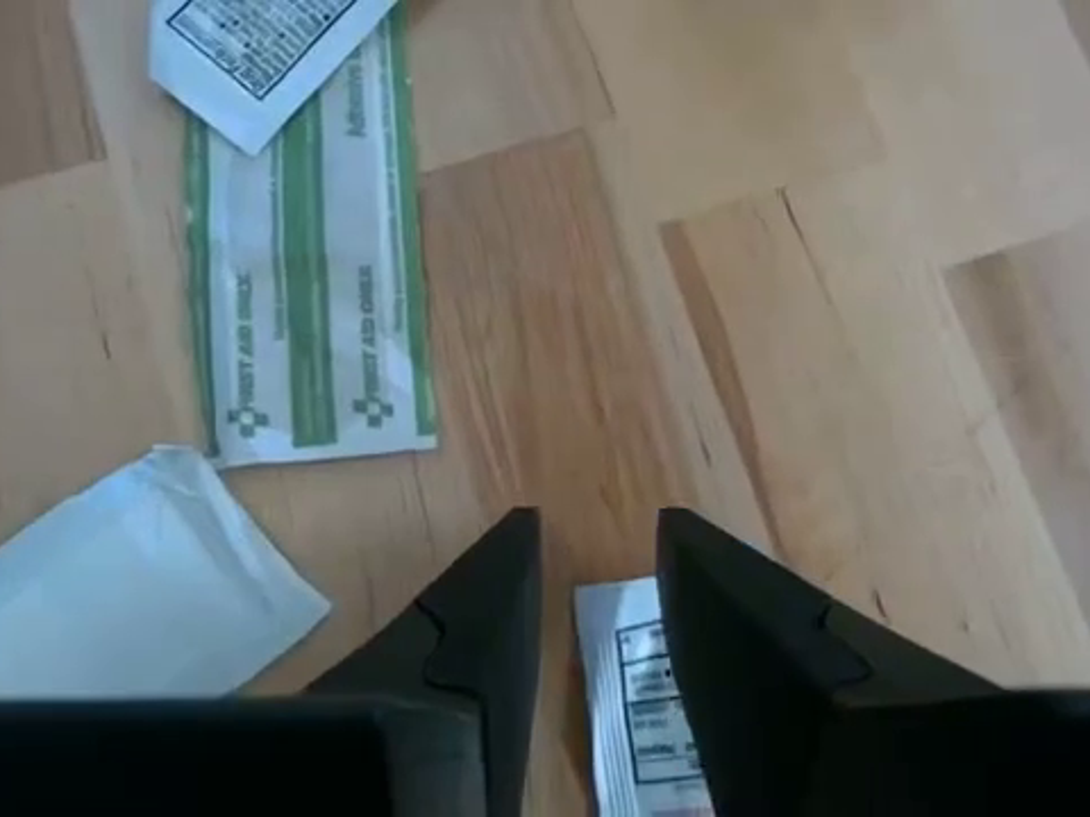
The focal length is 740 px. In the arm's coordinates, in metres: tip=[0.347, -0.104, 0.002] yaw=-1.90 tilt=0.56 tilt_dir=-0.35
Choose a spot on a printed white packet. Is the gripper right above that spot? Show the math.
Printed white packet: at (625, 679)
Spot straight below the gripper: (600, 535)
Error right in the image ≈ 0.004 m
Error up in the image ≈ -0.024 m
Image right, in the arm's axes = (cos(yaw), sin(yaw)) = (cos(-1.90), sin(-1.90)) = (-0.323, -0.946)
Image up, in the arm's axes = (-sin(yaw), cos(yaw)) = (0.946, -0.323)
Move = error right · image right + error up · image up = 0.004 · (-0.323, -0.946) + (-0.024) · (0.946, -0.323) = (-0.024, 0.004) m
New position = tip + move = (0.347, -0.104) + (-0.024, 0.004) = (0.323, -0.100) m
Distance to move = √((-0.024)² + 0.004²) = 0.024 m
Lined up (within 0.02 m)? 0.024 ≥ 0.02, so no
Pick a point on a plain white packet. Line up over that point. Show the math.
Plain white packet: at (48, 593)
Spot straight below the gripper: (600, 535)
Error right in the image ≈ -0.088 m
Error up in the image ≈ -0.010 m
Image right, in the arm's axes = (cos(yaw), sin(yaw)) = (cos(-1.90), sin(-1.90)) = (-0.323, -0.946)
Image up, in the arm's axes = (-sin(yaw), cos(yaw)) = (0.946, -0.323)
Move = error right · image right + error up · image up = -0.088 · (-0.323, -0.946) + (-0.010) · (0.946, -0.323) = (0.019, 0.086) m
New position = tip + move = (0.347, -0.104) + (0.019, 0.086) = (0.366, -0.018) m
Distance to move = √(0.019² + 0.086²) = 0.088 m
Lined up already (within 0.02 m)? 0.088 ≥ 0.02, so no
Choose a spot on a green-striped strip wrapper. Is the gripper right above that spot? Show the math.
Green-striped strip wrapper: at (319, 271)
Spot straight below the gripper: (600, 535)
Error right in the image ≈ -0.048 m
Error up in the image ≈ 0.044 m
Image right, in the arm's axes = (cos(yaw), sin(yaw)) = (cos(-1.90), sin(-1.90)) = (-0.323, -0.946)
Image up, in the arm's axes = (-sin(yaw), cos(yaw)) = (0.946, -0.323)
Move = error right · image right + error up · image up = -0.048 · (-0.323, -0.946) + 0.044 · (0.946, -0.323) = (0.057, 0.031) m
New position = tip + move = (0.347, -0.104) + (0.057, 0.031) = (0.404, -0.073) m
Distance to move = √(0.057² + 0.031²) = 0.065 m
Lined up (within 0.02 m)? 0.065 ≥ 0.02, so no
